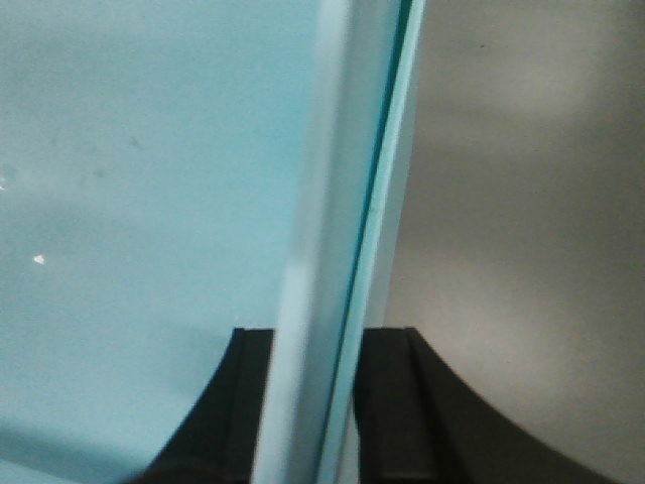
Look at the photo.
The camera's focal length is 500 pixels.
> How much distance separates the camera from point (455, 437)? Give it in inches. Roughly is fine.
3 in
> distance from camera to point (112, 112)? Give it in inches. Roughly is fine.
8 in
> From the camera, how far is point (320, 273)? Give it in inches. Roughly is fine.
4 in
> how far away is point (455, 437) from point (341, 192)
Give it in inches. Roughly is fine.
2 in
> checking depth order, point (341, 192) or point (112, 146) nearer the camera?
point (341, 192)
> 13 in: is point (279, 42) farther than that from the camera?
nope
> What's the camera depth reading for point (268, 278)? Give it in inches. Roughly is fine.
8 in
